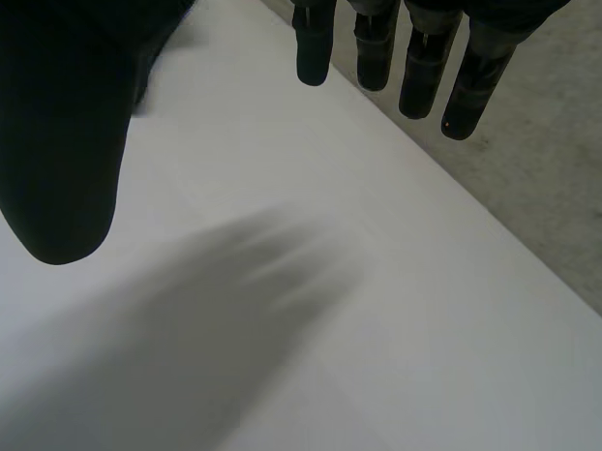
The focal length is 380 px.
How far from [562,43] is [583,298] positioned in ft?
1.295

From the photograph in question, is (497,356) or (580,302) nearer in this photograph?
(497,356)

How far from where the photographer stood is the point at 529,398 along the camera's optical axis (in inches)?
16.26

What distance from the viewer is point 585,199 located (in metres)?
0.578

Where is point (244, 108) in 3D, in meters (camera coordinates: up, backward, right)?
(0.150, -0.489, -0.073)

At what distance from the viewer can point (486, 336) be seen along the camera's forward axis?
1.430 feet

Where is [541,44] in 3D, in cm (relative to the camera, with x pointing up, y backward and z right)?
(26.8, -55.9, 35.6)

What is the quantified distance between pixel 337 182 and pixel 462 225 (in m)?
0.220

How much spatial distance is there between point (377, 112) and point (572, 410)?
520mm

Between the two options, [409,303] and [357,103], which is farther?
[357,103]

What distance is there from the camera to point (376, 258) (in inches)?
16.80

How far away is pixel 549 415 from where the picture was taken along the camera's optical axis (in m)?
0.412

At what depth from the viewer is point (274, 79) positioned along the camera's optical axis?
1.888 ft

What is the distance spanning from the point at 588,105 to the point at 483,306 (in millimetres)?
343

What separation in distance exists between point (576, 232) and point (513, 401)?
336 mm

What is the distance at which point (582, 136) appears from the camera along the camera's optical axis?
0.560 m

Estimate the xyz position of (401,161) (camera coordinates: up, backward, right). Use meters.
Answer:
(0.103, -0.608, 0.160)

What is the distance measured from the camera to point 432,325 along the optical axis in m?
0.400

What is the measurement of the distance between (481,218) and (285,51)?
0.435m

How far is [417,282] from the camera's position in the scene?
433 millimetres
